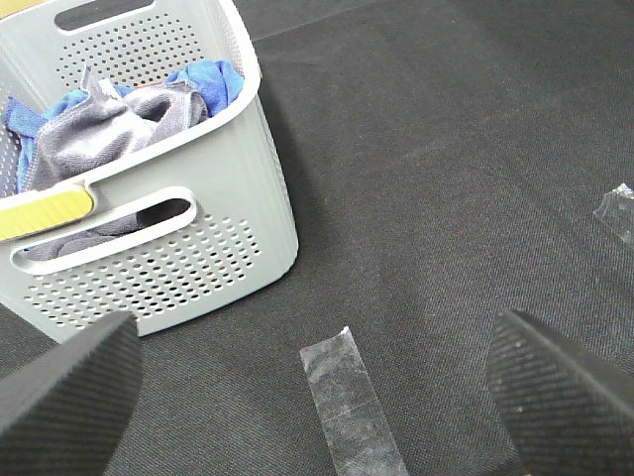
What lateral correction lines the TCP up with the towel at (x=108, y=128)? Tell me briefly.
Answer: Estimate: 173 mm to the left.
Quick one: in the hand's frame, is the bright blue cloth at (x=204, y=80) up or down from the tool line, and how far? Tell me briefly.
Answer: 23 mm up in the tool frame.
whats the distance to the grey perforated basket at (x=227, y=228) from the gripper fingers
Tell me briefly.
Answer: Approximately 247 mm.
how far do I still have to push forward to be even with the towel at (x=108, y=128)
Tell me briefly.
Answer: Something like 324 mm.
